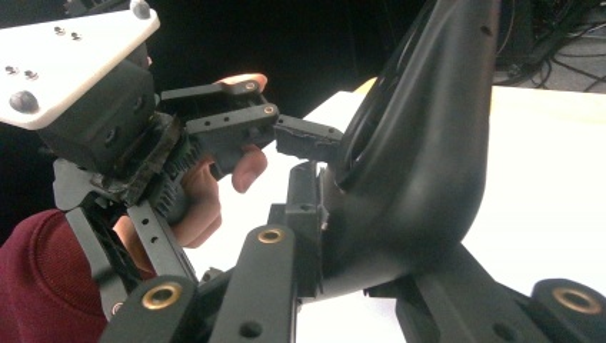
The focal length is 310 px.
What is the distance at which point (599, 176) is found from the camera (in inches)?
10.96

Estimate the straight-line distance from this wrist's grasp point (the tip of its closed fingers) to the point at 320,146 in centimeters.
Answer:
5.2

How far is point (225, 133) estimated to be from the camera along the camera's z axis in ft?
0.535

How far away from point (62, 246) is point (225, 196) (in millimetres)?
334

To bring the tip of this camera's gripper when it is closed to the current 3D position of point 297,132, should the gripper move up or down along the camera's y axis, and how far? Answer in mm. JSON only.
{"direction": "up", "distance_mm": 26}

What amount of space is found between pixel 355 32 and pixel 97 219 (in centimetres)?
148.2

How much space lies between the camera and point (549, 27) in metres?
1.433

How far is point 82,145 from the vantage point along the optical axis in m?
0.127

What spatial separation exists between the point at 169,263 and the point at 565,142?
0.389 meters

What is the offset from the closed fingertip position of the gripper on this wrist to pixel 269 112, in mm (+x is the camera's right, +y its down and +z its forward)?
(-27, -38, 55)

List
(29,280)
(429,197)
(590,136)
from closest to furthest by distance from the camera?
(429,197)
(29,280)
(590,136)

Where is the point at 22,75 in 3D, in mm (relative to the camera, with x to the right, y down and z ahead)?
(-98, -33, 108)

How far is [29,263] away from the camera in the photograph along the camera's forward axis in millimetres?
179

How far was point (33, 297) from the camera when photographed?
0.585 feet

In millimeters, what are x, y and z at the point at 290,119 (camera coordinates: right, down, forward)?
(-6, -27, 165)

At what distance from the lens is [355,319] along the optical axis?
0.894 feet

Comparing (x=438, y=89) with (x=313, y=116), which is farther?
(x=313, y=116)

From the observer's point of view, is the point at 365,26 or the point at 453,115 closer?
the point at 453,115

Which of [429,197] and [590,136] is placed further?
[590,136]

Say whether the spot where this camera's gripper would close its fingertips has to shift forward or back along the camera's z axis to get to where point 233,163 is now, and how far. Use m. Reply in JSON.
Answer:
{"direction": "forward", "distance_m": 0.066}

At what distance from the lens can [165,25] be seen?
0.951 metres

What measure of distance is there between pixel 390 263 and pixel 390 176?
1.8 cm

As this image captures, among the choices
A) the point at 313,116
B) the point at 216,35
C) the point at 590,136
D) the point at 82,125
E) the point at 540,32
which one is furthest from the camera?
the point at 540,32

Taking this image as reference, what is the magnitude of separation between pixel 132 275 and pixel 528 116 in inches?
18.44

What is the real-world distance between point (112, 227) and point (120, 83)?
68 mm

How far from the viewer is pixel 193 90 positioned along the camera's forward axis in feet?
0.561

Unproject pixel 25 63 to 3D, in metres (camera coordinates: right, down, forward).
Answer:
(-0.099, -0.038, 0.111)
